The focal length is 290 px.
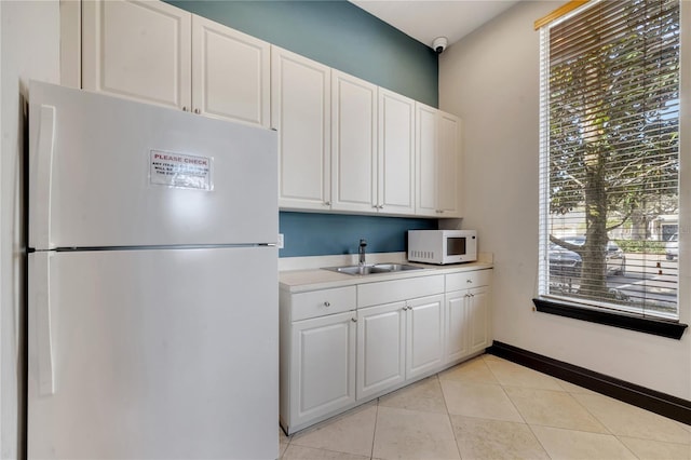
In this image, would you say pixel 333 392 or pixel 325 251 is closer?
pixel 333 392

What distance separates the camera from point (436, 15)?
8.56 feet

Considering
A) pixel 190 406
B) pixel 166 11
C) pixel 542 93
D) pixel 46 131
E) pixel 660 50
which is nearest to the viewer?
pixel 46 131

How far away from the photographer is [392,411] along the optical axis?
5.86 ft

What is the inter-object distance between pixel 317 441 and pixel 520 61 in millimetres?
3176

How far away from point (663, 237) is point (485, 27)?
2239 millimetres

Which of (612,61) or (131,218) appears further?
(612,61)

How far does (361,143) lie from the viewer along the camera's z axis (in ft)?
7.11

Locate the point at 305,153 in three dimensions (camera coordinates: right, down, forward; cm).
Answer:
(-27, -50, 190)

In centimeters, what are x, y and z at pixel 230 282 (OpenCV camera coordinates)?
(-46, 21, 116)

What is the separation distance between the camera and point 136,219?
98 cm

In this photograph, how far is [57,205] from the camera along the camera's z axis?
869mm

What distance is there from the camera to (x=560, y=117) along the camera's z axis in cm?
223

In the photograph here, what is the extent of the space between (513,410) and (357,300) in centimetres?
117

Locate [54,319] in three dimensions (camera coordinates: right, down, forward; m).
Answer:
(-0.87, 0.27, 0.87)

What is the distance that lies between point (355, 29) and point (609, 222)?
2.47 meters

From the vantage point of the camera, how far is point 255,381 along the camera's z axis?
1.22 metres

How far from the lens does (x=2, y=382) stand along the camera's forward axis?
0.75 metres

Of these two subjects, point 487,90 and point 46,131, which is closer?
point 46,131

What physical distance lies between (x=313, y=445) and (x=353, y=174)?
1669 millimetres

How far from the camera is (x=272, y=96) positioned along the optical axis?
5.79 feet

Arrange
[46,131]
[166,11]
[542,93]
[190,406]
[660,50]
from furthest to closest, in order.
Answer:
1. [542,93]
2. [660,50]
3. [166,11]
4. [190,406]
5. [46,131]

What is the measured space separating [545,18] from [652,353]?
2.49 metres
